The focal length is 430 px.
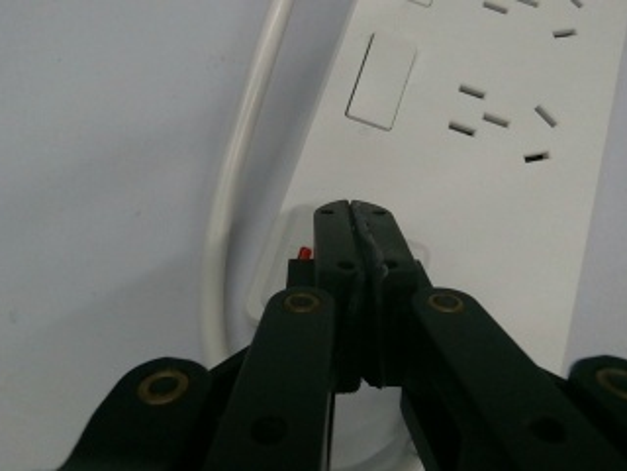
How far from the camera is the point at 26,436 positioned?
4.78 inches

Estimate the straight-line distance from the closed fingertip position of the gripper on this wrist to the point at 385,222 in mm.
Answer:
21

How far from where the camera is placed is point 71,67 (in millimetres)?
147

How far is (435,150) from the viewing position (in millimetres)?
119

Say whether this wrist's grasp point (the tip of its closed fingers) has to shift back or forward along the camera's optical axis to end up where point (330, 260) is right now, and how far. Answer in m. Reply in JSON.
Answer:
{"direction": "back", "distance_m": 0.029}

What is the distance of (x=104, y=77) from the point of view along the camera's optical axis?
0.147 m

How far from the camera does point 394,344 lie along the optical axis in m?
0.080

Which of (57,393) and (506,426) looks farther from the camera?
(57,393)

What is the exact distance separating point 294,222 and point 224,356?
44 millimetres

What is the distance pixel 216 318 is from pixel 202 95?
0.253ft

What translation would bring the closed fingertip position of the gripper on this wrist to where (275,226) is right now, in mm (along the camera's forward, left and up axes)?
(1, 22, 4)

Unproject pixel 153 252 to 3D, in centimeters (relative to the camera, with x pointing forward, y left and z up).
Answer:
(13.5, 5.0, -0.5)

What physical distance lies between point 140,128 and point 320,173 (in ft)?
0.225

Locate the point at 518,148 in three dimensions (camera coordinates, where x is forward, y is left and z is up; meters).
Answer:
(0.120, -0.059, 0.025)

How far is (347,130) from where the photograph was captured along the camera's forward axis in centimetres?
11.9

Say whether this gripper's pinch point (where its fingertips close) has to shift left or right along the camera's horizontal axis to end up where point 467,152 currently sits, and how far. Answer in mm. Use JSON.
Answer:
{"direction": "right", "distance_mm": 32}

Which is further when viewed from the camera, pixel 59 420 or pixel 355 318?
pixel 59 420

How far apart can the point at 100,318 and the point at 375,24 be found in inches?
4.78

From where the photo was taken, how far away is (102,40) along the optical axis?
15.0 centimetres

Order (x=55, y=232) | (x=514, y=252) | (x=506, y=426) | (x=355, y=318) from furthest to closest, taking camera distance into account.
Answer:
(x=55, y=232)
(x=514, y=252)
(x=355, y=318)
(x=506, y=426)

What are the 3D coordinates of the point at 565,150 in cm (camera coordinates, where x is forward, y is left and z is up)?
(12.1, -7.3, 2.5)

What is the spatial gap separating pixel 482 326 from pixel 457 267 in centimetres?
4.5

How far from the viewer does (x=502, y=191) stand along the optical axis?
117 millimetres

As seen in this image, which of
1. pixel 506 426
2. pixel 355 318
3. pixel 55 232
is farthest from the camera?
pixel 55 232

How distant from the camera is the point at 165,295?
0.433ft

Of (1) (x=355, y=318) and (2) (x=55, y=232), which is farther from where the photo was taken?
(2) (x=55, y=232)

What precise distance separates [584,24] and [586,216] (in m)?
0.063
